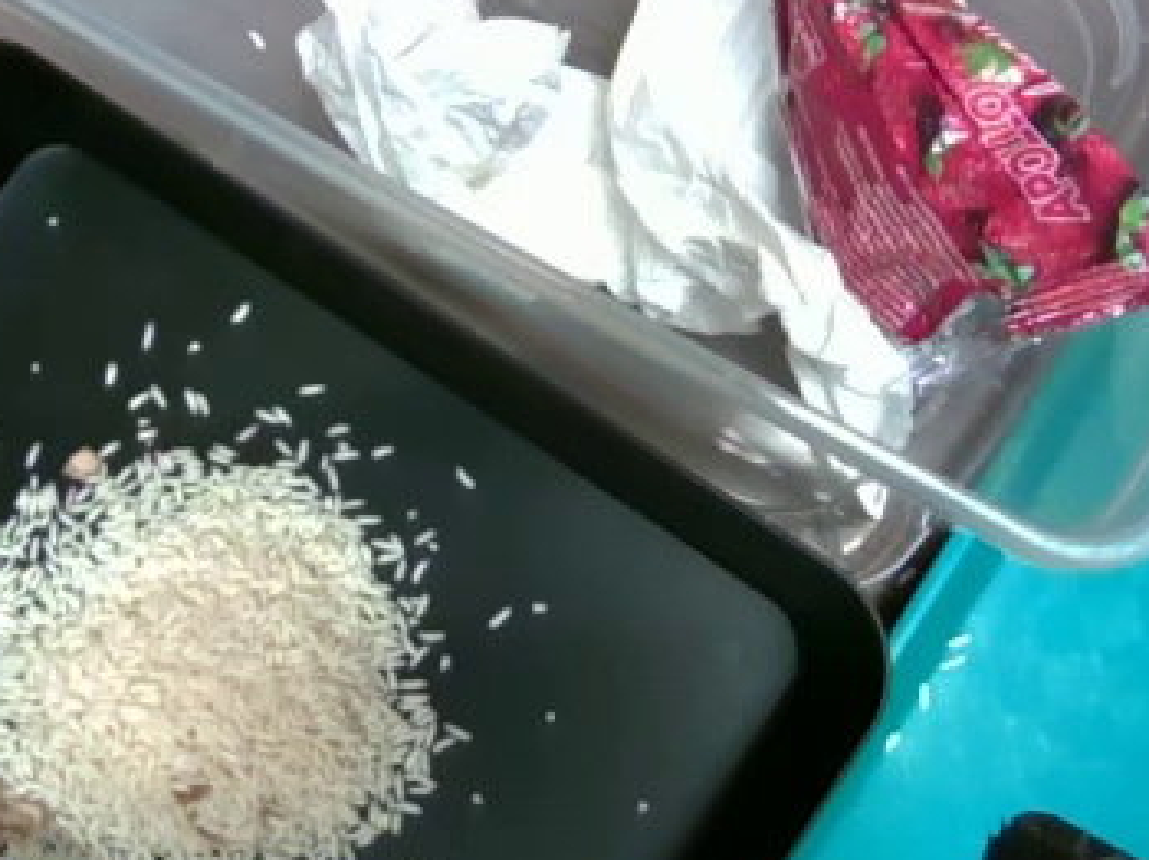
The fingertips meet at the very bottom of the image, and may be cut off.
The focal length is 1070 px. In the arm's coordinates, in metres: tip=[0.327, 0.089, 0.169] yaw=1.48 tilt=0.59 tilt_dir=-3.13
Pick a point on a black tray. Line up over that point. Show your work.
Black tray: at (641, 641)
Spot straight below the gripper: (525, 700)
Gap right in the image ~ 0.029 m
Gap up in the image ~ 0.015 m
Image right, in the arm's axes = (cos(yaw), sin(yaw)) = (cos(1.48), sin(1.48)) = (0.091, 0.996)
Image up, in the arm's axes = (-sin(yaw), cos(yaw)) = (-0.996, 0.091)
Move = gap right * image right + gap up * image up = 0.029 * (0.091, 0.996) + 0.015 * (-0.996, 0.091) = (-0.012, 0.030) m
New position = tip + move = (0.327, 0.089) + (-0.012, 0.030) = (0.315, 0.119) m
Distance to move = sqrt((-0.012)**2 + 0.030**2) = 0.032 m
Lined up before moving (within 0.02 m)? 0.032 >= 0.02, so no
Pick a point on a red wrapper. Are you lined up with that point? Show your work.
Red wrapper: at (937, 132)
Spot straight below the gripper: (525, 700)
Gap right in the image ~ 0.083 m
Gap up in the image ~ 0.116 m
Image right, in the arm's axes = (cos(yaw), sin(yaw)) = (cos(1.48), sin(1.48)) = (0.091, 0.996)
Image up, in the arm's axes = (-sin(yaw), cos(yaw)) = (-0.996, 0.091)
Move = gap right * image right + gap up * image up = 0.083 * (0.091, 0.996) + 0.116 * (-0.996, 0.091) = (-0.108, 0.093) m
New position = tip + move = (0.327, 0.089) + (-0.108, 0.093) = (0.219, 0.182) m
Distance to move = sqrt((-0.108)**2 + 0.093**2) = 0.143 m
Lined up (within 0.02 m)? 0.143 >= 0.02, so no
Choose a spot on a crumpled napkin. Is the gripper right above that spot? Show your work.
Crumpled napkin: at (510, 149)
Spot straight below the gripper: (525, 700)
Gap right in the image ~ -0.002 m
Gap up in the image ~ 0.120 m
Image right, in the arm's axes = (cos(yaw), sin(yaw)) = (cos(1.48), sin(1.48)) = (0.091, 0.996)
Image up, in the arm's axes = (-sin(yaw), cos(yaw)) = (-0.996, 0.091)
Move = gap right * image right + gap up * image up = -0.002 * (0.091, 0.996) + 0.120 * (-0.996, 0.091) = (-0.120, 0.009) m
New position = tip + move = (0.327, 0.089) + (-0.120, 0.009) = (0.207, 0.098) m
Distance to move = sqrt((-0.120)**2 + 0.009**2) = 0.120 m
Lined up (within 0.02 m)? 0.120 >= 0.02, so no
